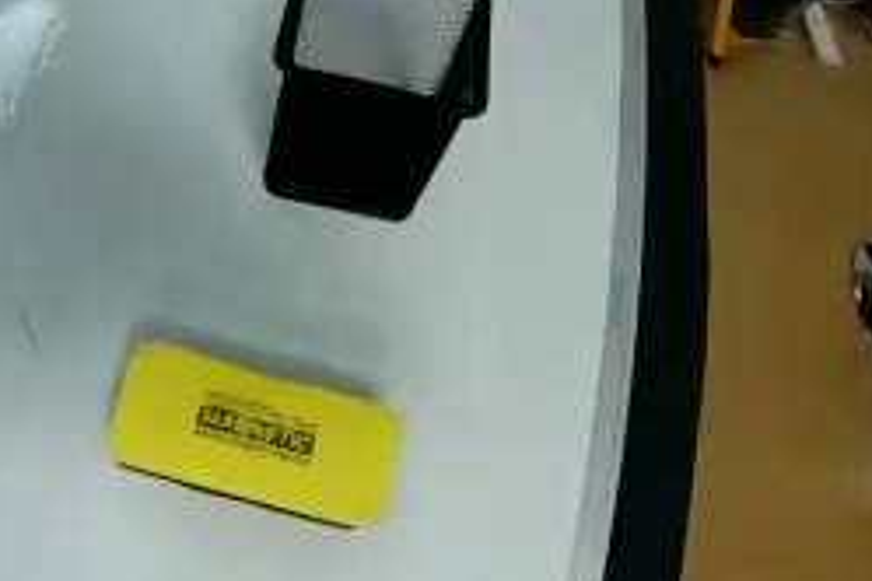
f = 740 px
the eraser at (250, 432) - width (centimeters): 5.0
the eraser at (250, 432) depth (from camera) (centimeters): 27.7
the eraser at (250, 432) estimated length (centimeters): 11.0
